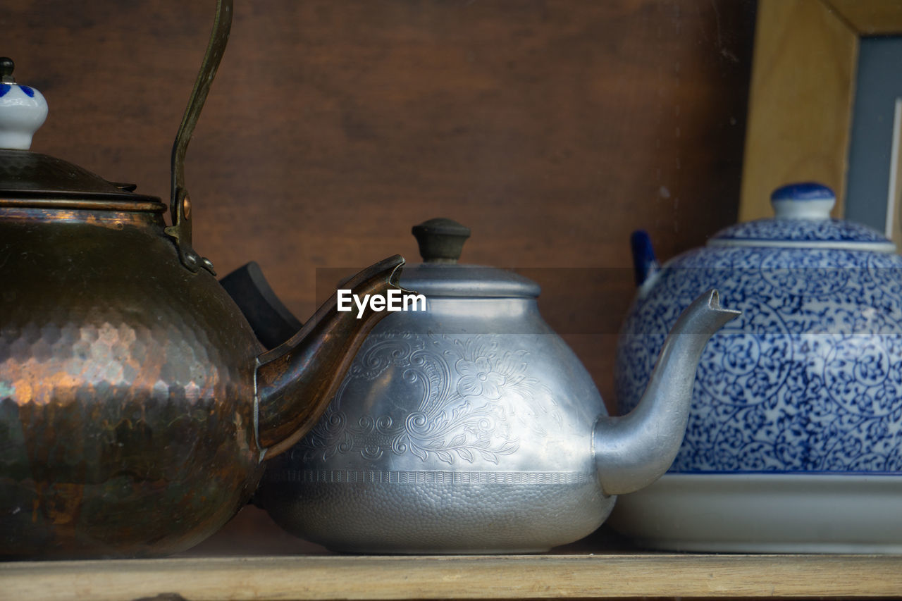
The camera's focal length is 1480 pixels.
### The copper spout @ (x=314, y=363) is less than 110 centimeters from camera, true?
Yes.

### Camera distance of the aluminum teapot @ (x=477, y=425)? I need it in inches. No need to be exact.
Roughly 26 inches.

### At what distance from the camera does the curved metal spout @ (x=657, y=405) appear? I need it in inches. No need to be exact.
About 27 inches from the camera.

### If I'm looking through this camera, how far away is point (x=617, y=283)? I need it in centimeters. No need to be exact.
Estimated at 92 centimeters.

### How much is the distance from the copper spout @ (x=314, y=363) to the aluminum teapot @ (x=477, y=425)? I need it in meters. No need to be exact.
Roughly 0.08 meters.

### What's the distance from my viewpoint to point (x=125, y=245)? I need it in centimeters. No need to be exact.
61 centimeters from the camera.

